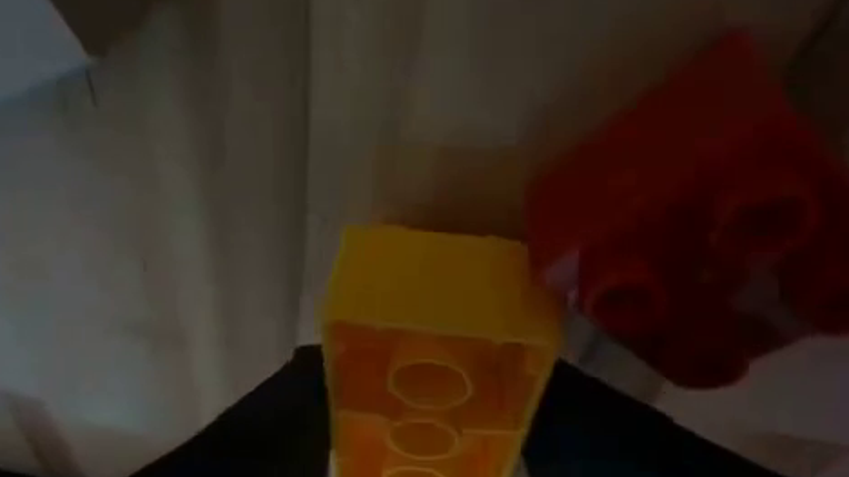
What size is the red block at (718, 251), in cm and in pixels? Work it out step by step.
True size ~ 3.4 cm
Edge pixels: (613, 119), (790, 341)
Size in pixels = sqrt((790 - 613)**2 + (341 - 119)**2) = 284 px
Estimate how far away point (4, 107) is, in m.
0.090
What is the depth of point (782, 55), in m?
0.067
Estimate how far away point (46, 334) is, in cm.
13.4
